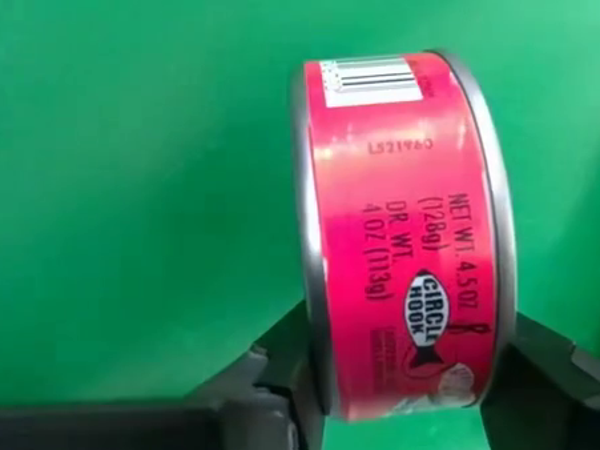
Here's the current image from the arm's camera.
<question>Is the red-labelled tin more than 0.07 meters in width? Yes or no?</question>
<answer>no</answer>
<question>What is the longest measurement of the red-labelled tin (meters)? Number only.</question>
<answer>0.068</answer>
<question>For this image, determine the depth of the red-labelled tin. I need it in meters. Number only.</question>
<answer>0.071</answer>
